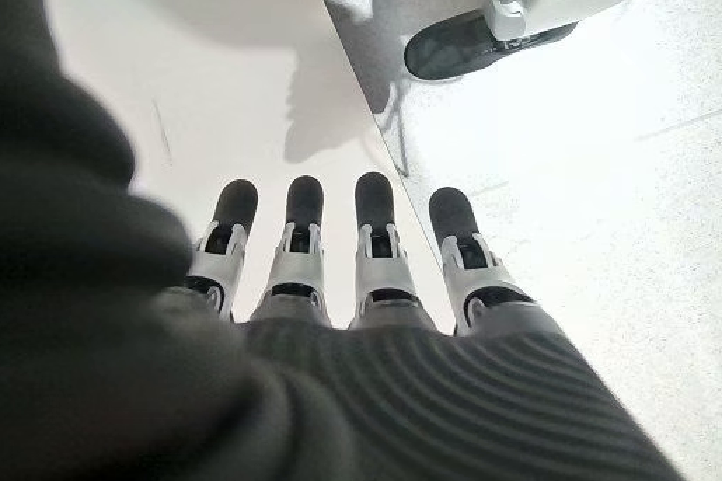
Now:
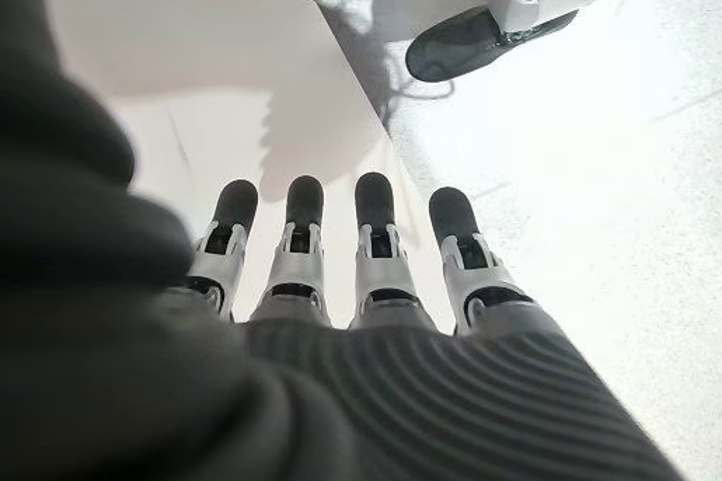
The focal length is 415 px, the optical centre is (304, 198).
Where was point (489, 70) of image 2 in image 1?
[486, 74]
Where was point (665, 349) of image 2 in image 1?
[627, 361]
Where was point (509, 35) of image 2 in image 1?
[505, 42]
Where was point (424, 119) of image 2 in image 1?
[418, 117]
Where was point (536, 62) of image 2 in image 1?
[531, 71]
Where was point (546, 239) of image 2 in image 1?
[524, 245]
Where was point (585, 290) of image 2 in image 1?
[556, 298]
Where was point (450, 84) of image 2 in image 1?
[446, 85]
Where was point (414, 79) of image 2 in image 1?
[411, 75]
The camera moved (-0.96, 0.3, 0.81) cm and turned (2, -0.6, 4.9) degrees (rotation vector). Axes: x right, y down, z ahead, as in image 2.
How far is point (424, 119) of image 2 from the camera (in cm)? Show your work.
In image 1: (418, 117)
Lens distortion: small
Corrected for the turn = (418, 117) rotated by (-2, 0.6, -4.9) degrees = (415, 122)
Parallax in x = 415 - 424 = -9 px, too small to triangulate
Depth by eye ≈ 51.9 cm
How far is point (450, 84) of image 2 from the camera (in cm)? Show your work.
In image 1: (446, 85)
Lens distortion: small
Corrected for the turn = (446, 85) rotated by (-2, 0.6, -4.9) degrees = (440, 88)
Parallax in x = 440 - 450 = -10 px
Pixels from centre = 440 - 304 = 136 px
Depth = (focal length * move right - pixels from centre * move ahead) / parallax = (415 * (-0.96) - 136 * 0.81) / (-10) = (-398.4 - 110.16) / (-10) = -508.56 / (-10) = 50.9 cm
